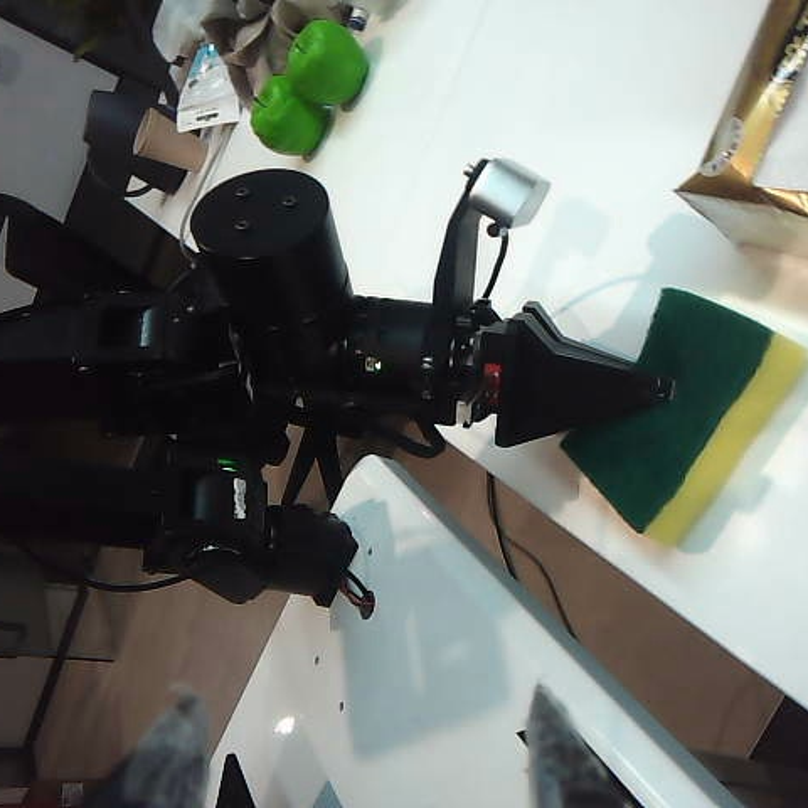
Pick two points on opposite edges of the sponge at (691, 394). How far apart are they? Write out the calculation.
Real size ≈ 10.2 cm
Opposite edges: (616, 508), (744, 315)
Size in pixels = √((744 - 616)² + (508 - 315)²) = 232 px
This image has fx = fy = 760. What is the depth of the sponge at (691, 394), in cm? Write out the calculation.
Distance = focal length · real size / size in pixels = 760 · 10.2 / 232 = 33.4 cm
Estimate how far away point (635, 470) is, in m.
0.351
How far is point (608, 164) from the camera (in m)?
0.459
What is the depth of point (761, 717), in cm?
111.2
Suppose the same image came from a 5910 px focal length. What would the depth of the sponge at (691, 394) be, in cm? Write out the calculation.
Distance = focal length · real size / size in pixels = 5910 · 10.2 / 232 = 259.8 cm
